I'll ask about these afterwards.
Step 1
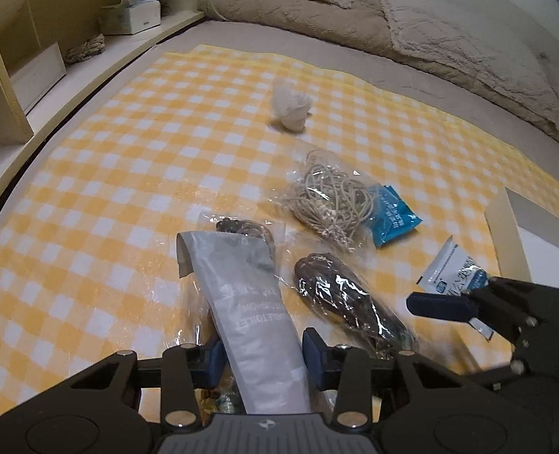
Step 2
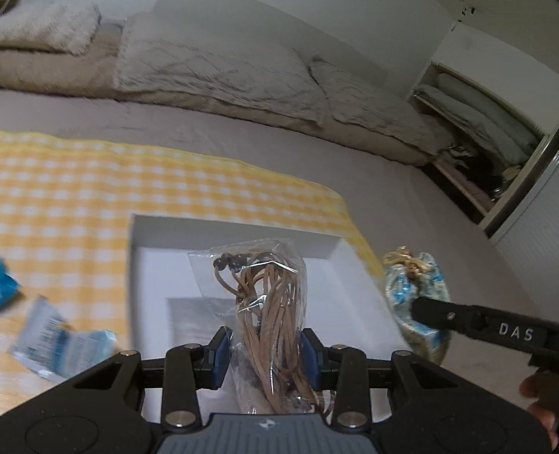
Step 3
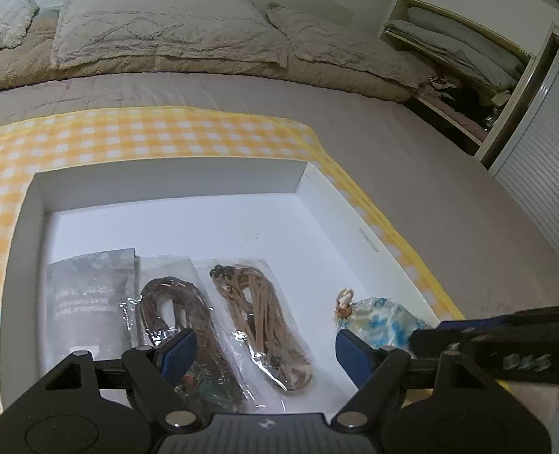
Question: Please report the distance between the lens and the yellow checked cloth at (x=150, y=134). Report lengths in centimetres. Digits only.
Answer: 39.4

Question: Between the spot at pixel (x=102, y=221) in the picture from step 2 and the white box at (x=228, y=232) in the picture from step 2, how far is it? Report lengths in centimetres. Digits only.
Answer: 17.4

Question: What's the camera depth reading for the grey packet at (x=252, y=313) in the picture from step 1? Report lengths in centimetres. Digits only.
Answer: 13.2

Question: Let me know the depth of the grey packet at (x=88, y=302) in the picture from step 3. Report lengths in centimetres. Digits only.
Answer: 16.6

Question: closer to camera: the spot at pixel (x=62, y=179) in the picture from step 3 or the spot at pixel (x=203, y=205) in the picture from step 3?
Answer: spot at pixel (x=62, y=179) in the picture from step 3

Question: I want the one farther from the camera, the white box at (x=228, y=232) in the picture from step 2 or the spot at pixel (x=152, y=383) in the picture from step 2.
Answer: white box at (x=228, y=232) in the picture from step 2

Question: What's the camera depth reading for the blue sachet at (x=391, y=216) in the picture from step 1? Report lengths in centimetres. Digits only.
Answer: 28.0

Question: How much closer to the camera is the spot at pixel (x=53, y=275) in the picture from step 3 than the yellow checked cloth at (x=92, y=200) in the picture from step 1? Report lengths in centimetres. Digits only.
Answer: 6.3

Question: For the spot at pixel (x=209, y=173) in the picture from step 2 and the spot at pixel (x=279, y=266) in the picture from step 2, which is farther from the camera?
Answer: spot at pixel (x=209, y=173) in the picture from step 2

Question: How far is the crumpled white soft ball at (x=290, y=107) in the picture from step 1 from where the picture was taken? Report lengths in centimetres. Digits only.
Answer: 33.7

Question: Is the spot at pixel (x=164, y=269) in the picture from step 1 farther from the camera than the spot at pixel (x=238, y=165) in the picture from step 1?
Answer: no

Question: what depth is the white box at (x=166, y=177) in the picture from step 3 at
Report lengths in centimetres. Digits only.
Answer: 28.7

